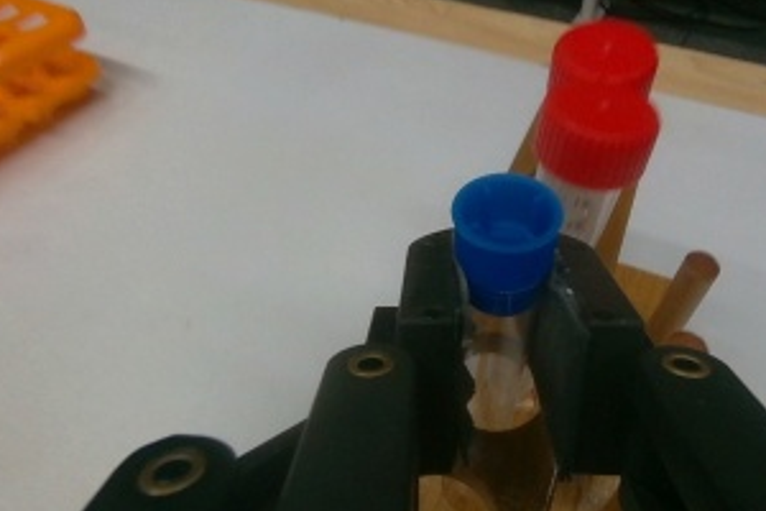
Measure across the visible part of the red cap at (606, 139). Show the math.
Actual size ≈ 1.9 cm
Edge pixels: (537, 131), (651, 145)
Apparent size = √((651 - 537)² + (145 - 131)²) = 115 px
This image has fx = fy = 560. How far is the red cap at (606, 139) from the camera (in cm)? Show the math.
Depth = focal length × actual size / apparent size = 560 × 1.9 / 115 = 9.3 cm
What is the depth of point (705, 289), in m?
0.150
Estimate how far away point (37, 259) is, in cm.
24.4
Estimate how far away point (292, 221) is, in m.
0.259
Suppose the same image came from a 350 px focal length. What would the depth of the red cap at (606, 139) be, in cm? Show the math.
Depth = focal length × actual size / apparent size = 350 × 1.9 / 115 = 5.8 cm
